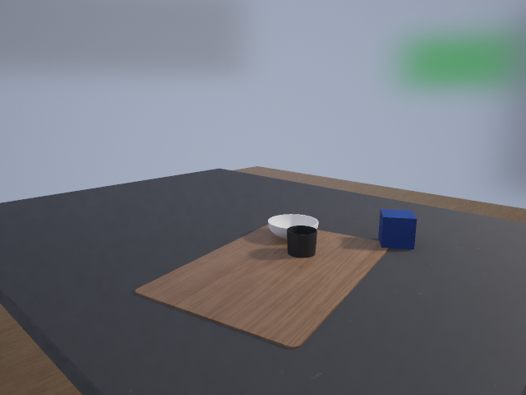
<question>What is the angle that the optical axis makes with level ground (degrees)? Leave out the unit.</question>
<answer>14</answer>
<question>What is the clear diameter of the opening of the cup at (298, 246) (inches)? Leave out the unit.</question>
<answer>2</answer>
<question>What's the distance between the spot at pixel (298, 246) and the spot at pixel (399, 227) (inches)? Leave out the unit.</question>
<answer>7</answer>
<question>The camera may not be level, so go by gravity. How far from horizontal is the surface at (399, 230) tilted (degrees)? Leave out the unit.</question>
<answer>90</answer>
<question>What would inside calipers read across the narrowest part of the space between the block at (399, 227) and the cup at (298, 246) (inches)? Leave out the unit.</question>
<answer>5</answer>
